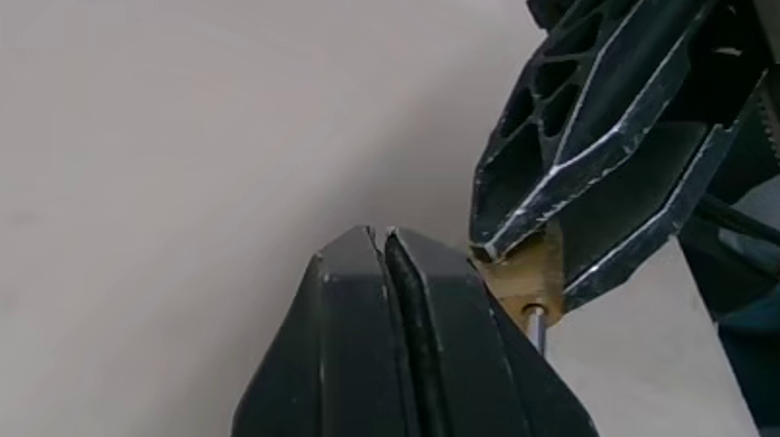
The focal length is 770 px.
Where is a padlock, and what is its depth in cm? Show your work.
Position in the image: (529, 271)
Opposite edges: (516, 247), (551, 325)
Span in pixels = √((551 − 516)² + (325 − 247)²) = 85 px
Physical span ≈ 1.3 cm
Distance from the camera = focal length × physical span / span in pixels = 770 × 1.3 / 85 = 11.8 cm
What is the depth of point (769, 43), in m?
0.133
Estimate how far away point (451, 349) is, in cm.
6.8
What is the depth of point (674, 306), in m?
0.346
